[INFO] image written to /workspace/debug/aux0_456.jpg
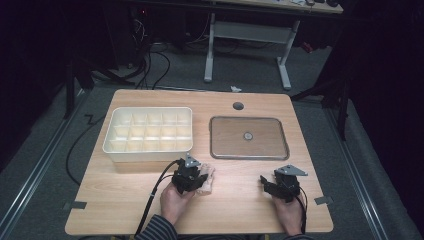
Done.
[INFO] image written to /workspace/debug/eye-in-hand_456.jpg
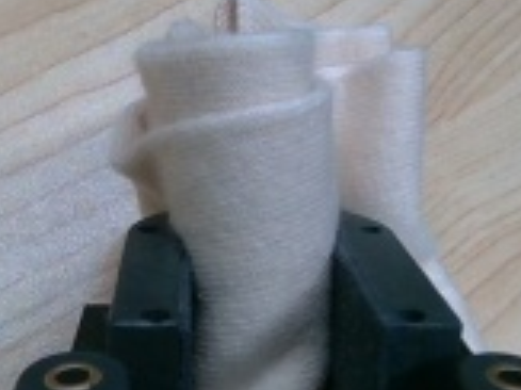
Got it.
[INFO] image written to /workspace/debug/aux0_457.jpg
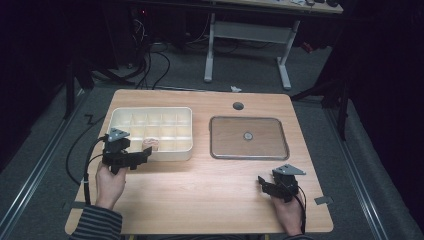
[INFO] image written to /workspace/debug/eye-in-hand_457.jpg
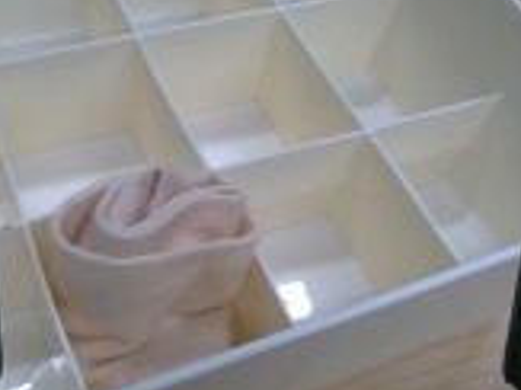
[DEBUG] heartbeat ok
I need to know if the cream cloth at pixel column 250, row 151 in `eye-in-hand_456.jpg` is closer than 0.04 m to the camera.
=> no
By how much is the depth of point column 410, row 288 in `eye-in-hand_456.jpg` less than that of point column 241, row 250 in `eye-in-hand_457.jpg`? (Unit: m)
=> 0.104 m
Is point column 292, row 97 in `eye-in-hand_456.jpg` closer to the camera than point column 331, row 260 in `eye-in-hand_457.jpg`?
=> yes
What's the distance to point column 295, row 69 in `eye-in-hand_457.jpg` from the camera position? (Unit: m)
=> 0.262 m
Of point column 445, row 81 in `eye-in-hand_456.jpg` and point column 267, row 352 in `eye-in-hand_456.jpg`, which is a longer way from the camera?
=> point column 445, row 81 in `eye-in-hand_456.jpg`
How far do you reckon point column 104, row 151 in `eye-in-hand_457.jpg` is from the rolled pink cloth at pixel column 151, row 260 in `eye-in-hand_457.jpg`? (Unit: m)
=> 0.107 m
